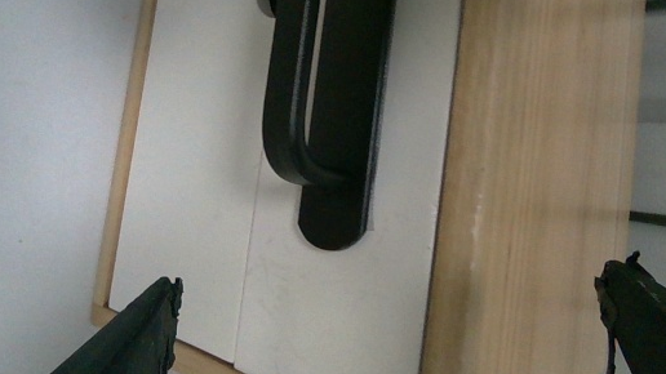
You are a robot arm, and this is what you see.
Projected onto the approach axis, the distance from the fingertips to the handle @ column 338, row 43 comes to 8.9 cm.
